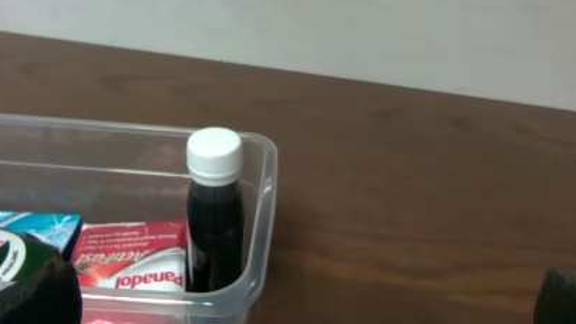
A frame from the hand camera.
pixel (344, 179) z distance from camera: 41.9 centimeters
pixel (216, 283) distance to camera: 26.9 centimeters
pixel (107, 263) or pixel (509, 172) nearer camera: pixel (107, 263)
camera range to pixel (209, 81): 57.3 centimeters
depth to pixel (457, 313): 30.4 centimeters
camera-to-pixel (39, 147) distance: 30.0 centimeters
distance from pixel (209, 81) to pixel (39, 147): 29.3 centimeters
